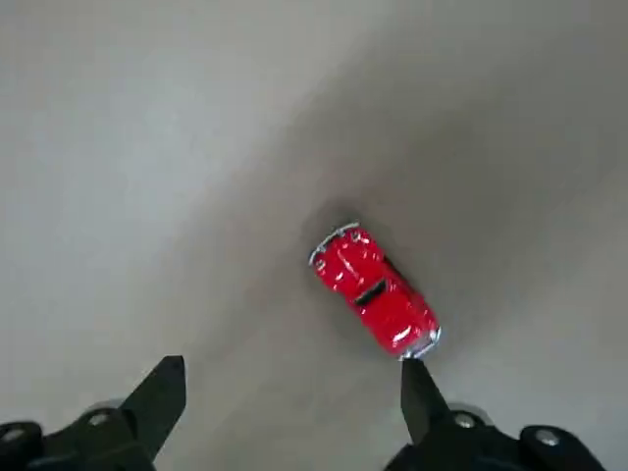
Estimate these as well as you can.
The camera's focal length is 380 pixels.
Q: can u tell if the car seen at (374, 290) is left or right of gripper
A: right
